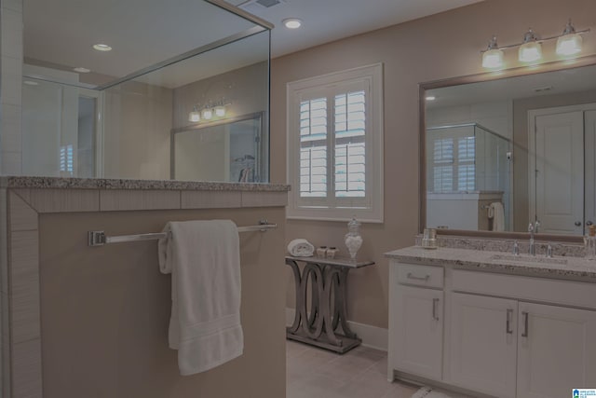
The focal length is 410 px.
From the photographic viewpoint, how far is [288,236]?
4.00 metres

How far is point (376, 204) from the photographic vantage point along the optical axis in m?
3.39

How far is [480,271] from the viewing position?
2416 mm

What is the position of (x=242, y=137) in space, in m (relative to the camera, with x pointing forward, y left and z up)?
(2.12, 0.29, 0.32)

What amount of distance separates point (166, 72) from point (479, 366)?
96.8 inches

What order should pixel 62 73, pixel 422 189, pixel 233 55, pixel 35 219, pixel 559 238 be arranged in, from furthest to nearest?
pixel 422 189, pixel 559 238, pixel 233 55, pixel 62 73, pixel 35 219

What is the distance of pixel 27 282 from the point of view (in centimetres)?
113

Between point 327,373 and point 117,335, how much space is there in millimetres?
1913

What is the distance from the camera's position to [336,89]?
3637 mm

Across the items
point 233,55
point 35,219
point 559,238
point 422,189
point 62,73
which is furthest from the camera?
point 422,189

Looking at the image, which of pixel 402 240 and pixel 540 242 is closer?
pixel 540 242

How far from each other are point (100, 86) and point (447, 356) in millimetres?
2440

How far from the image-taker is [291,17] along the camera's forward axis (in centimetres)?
310

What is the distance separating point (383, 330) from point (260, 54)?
7.72ft

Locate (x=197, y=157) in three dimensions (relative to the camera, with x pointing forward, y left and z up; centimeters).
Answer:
(201, 49, 20)

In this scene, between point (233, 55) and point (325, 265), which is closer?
point (233, 55)

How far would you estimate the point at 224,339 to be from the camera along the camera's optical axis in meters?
1.50

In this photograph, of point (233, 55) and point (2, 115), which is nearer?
point (2, 115)

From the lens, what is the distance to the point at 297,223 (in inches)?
155

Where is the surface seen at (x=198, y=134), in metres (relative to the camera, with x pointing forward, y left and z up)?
(2.12, 0.51, 0.33)

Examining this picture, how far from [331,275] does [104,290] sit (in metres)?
2.28

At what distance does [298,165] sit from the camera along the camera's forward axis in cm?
392

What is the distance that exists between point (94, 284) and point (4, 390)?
0.35 m
